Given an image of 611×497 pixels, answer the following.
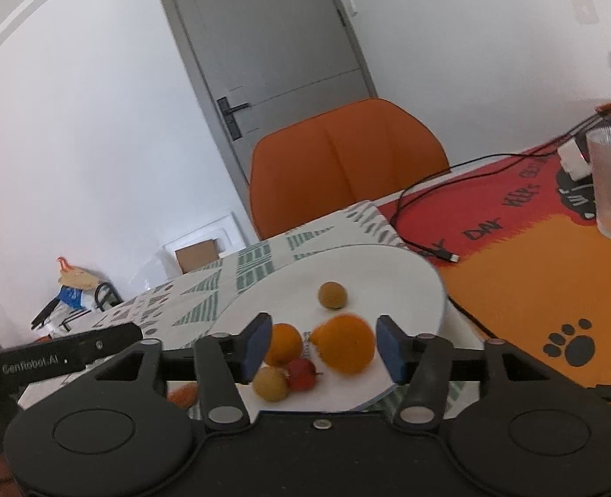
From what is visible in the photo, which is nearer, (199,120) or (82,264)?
(199,120)

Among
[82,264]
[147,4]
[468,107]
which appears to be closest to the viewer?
[468,107]

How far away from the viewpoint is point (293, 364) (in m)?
0.23

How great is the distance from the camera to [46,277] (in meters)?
1.72

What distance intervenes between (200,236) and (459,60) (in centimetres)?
151.1

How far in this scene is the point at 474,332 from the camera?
20.2 cm

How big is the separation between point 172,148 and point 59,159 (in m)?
0.78

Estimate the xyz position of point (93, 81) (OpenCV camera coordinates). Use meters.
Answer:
(-1.206, -0.921, 1.368)

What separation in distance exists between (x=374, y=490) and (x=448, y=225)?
0.38 meters

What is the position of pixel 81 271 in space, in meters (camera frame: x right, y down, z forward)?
(-1.404, 0.149, 1.692)

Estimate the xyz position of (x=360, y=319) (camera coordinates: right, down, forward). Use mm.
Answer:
(39, 51, 227)

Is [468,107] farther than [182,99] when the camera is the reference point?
No

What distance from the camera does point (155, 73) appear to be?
141.8cm

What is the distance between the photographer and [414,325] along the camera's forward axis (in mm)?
215

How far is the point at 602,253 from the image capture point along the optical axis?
0.21 meters

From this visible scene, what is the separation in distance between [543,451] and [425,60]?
1.24 meters

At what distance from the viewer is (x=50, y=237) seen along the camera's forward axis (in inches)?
64.47

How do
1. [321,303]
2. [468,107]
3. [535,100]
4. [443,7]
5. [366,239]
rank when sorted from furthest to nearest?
1. [468,107]
2. [443,7]
3. [535,100]
4. [366,239]
5. [321,303]

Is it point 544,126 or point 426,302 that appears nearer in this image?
point 426,302

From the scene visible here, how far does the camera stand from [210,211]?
173.3cm

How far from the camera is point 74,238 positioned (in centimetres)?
166.8

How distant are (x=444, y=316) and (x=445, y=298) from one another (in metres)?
0.02

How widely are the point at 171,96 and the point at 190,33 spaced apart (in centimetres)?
35.7
